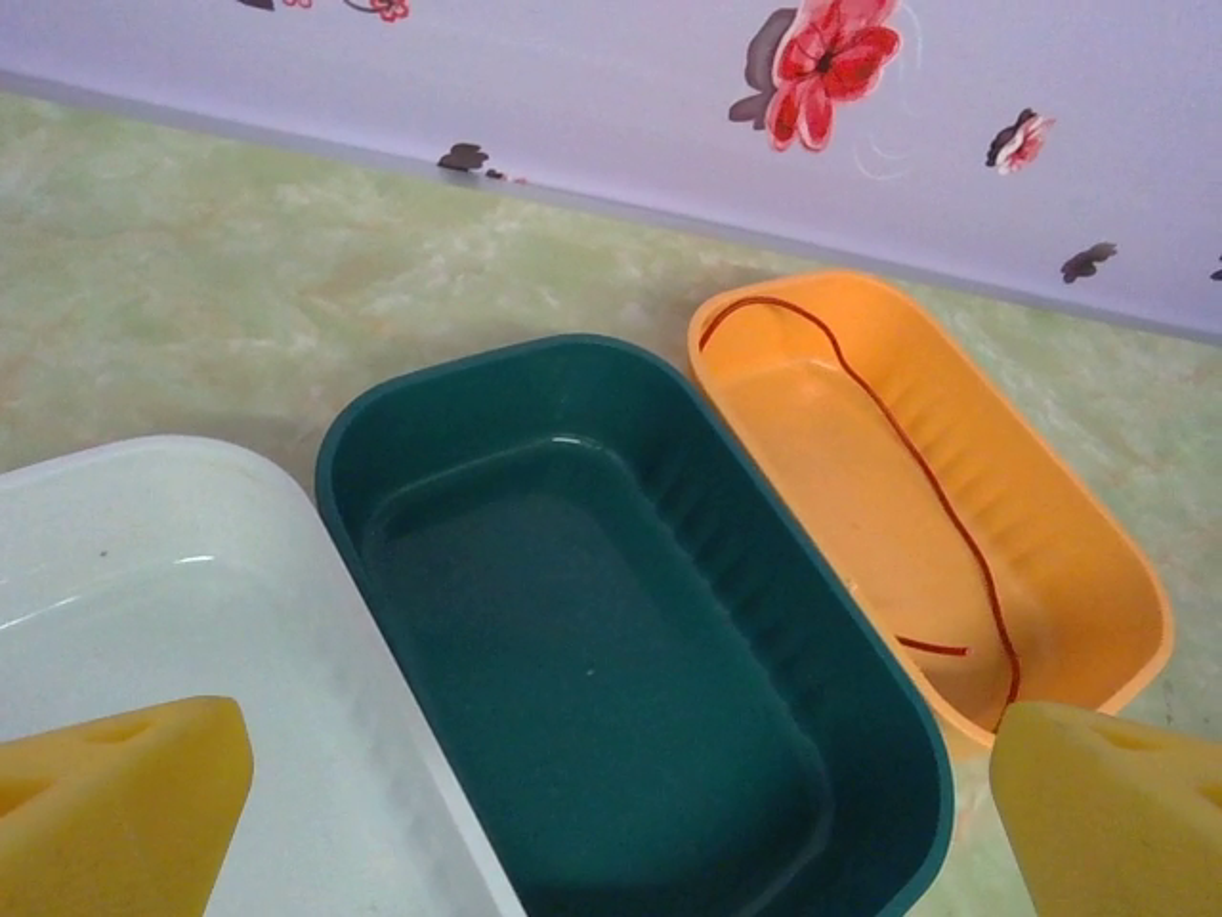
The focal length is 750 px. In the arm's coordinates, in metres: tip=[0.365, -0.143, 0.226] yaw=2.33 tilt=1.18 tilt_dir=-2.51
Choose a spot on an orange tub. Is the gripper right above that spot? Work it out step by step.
Orange tub: pixel (986, 564)
Where the gripper would land: (468, 867)
Error right in the image ≈ 0.264 m
Error up in the image ≈ 0.169 m
Image right, in the arm's axes = (cos(yaw), sin(yaw)) = (cos(2.33), sin(2.33)) = (-0.688, 0.725)
Image up, in the arm's axes = (-sin(yaw), cos(yaw)) = (-0.725, -0.688)
Move = error right × image right + error up × image up = 0.264 × (-0.688, 0.725) + 0.169 × (-0.725, -0.688) = (-0.304, 0.075) m
Goal = tip + move = (0.365, -0.143) + (-0.304, 0.075) = (0.061, -0.068) m
Length of the move = √((-0.304)² + 0.075²) = 0.313 m
Lined up (within 0.02 m)? 0.313 ≥ 0.02, so no
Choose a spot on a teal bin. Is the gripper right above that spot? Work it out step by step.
Teal bin: pixel (680, 730)
Where the gripper would land: (468, 867)
Error right in the image ≈ 0.087 m
Error up in the image ≈ 0.065 m
Image right, in the arm's axes = (cos(yaw), sin(yaw)) = (cos(2.33), sin(2.33)) = (-0.688, 0.725)
Image up, in the arm's axes = (-sin(yaw), cos(yaw)) = (-0.725, -0.688)
Move = error right × image right + error up × image up = 0.087 × (-0.688, 0.725) + 0.065 × (-0.725, -0.688) = (-0.107, 0.018) m
Goal = tip + move = (0.365, -0.143) + (-0.107, 0.018) = (0.258, -0.125) m
Length of the move = √((-0.107)² + 0.018²) = 0.109 m
Lined up (within 0.02 m)? 0.109 ≥ 0.02, so no
